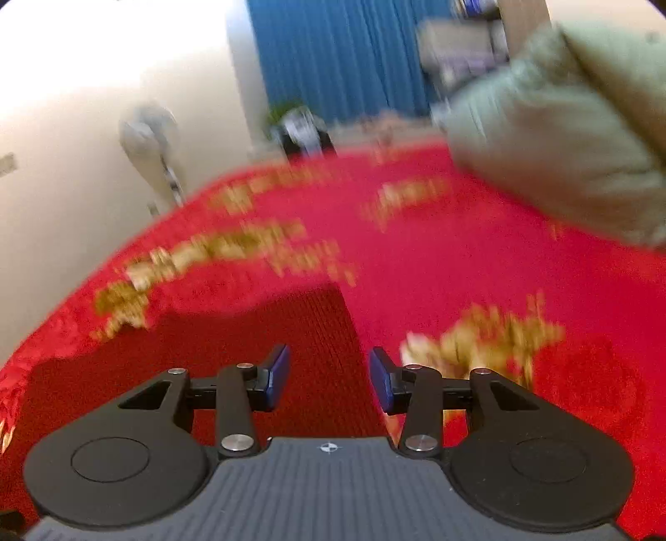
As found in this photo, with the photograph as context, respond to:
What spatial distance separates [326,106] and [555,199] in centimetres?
232.9

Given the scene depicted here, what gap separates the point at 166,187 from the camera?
6.708 feet

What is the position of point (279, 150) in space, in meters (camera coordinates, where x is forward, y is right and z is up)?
(2.028, -0.349, 0.894)

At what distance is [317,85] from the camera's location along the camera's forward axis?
229.9 centimetres

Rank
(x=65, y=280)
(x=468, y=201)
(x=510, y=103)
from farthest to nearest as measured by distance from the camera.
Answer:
(x=65, y=280), (x=468, y=201), (x=510, y=103)

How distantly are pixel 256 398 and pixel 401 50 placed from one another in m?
2.797

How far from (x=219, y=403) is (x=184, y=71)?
8.081ft

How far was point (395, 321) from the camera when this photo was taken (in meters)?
0.365

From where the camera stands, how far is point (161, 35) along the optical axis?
153.8 cm

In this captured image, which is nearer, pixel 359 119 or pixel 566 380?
pixel 566 380

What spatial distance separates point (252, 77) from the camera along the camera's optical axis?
205.6cm

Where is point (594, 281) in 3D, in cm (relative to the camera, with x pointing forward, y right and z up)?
(34.7, 40.1, -0.5)

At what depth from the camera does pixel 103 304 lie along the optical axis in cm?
55.5

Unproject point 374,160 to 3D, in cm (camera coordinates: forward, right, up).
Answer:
(120.4, 17.9, 48.2)

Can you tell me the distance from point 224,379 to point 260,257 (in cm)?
52.5

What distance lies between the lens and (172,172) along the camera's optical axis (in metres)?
1.952

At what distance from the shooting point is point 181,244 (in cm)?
75.8

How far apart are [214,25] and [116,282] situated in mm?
2034

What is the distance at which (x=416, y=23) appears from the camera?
186.2 centimetres

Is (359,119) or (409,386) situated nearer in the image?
(409,386)

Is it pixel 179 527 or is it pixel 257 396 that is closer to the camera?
pixel 179 527

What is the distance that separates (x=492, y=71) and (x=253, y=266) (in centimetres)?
210.8

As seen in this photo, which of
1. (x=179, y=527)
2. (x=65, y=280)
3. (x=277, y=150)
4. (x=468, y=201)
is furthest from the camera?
(x=277, y=150)
